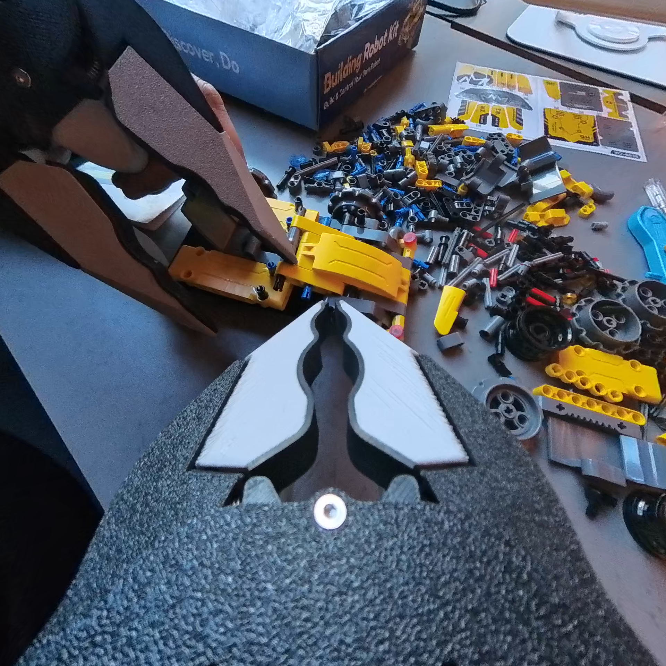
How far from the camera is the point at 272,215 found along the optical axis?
0.14 metres

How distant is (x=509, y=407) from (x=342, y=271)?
0.12m

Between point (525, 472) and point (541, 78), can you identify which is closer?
point (525, 472)

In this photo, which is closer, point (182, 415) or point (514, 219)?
point (182, 415)

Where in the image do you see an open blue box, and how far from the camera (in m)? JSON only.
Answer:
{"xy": [288, 65], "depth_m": 0.225}

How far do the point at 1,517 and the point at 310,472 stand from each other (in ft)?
0.67

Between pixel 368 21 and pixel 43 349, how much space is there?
35.3 centimetres

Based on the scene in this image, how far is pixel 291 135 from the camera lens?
26.8 cm

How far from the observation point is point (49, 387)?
0.16m

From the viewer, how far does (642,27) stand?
0.36 meters

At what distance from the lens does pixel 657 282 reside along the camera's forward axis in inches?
7.33

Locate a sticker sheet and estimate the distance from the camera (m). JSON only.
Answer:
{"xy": [540, 108], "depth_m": 0.296}

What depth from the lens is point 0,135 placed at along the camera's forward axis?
0.11m

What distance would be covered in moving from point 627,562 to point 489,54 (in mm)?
501

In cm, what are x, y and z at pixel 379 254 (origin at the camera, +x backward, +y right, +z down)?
(-16.0, 2.7, -4.5)

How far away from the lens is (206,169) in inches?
4.85

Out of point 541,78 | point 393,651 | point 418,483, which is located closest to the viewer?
point 393,651

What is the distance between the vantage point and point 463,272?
20.0 cm

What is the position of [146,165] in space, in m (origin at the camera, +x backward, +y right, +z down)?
(-0.152, -0.102, -0.091)
